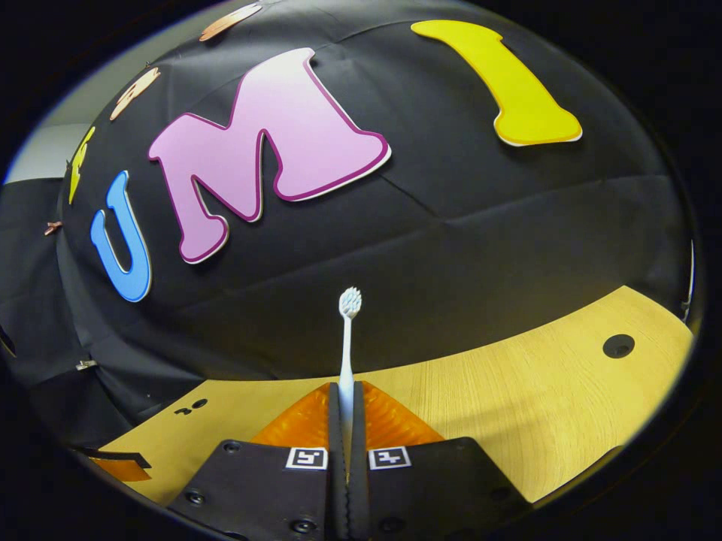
Determine whether pixel (222, 196) is positioned at a distance of less than 500 millimeters from the camera. Write 1 for yes and 0 for no.

1

Determine whether pixel (506, 197) is positioned at a distance of less than 100 millimeters from the camera. Write 1 for yes and 0 for no.

0

Determine whether pixel (144, 317) is positioned at a distance of less than 1100 millimeters from the camera. Write 1 for yes and 0 for no.

1

Determine whether pixel (404, 167) is positioned at a distance of less than 100 millimeters from the camera. Write 1 for yes and 0 for no.

0

